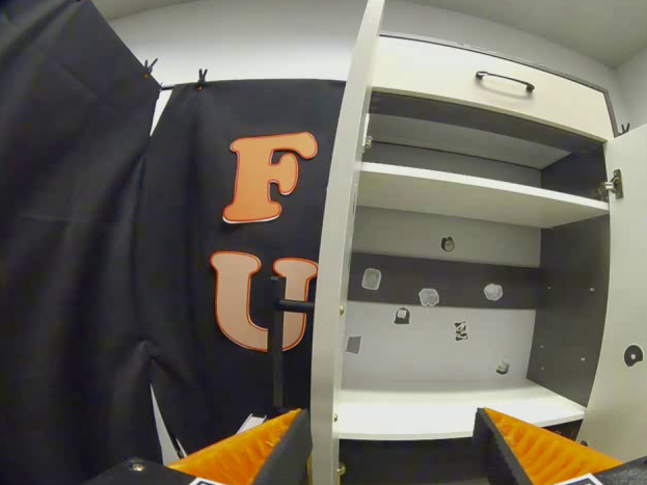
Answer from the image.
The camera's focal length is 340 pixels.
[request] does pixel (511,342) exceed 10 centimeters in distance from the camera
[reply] yep
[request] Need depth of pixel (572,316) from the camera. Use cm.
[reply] ~15.5 centimeters
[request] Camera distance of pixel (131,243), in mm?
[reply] ~242 millimeters
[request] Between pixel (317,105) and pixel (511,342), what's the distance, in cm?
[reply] ~27.3 centimeters
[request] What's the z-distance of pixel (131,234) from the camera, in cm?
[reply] ~24.3 centimeters
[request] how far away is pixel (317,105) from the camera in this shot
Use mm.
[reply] ~273 millimeters
